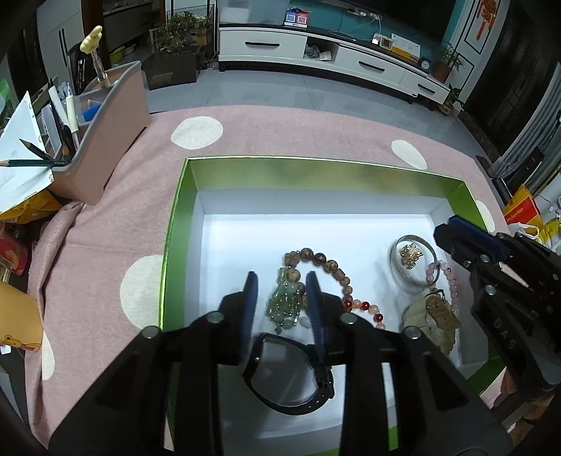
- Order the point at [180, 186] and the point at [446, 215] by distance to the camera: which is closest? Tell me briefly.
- Should be the point at [180, 186].
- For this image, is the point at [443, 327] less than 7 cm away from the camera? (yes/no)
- No
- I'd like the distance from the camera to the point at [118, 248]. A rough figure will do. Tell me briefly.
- Maybe 17 cm.
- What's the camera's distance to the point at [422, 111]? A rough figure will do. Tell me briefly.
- Around 154 cm.
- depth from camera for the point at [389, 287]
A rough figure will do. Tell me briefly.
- Somewhere near 18 cm.
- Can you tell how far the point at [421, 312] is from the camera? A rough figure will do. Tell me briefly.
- 14 cm.
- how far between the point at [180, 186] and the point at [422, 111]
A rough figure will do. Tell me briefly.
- Roughly 227 cm in a straight line.
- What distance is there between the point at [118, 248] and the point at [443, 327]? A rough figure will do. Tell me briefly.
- I get 30 cm.
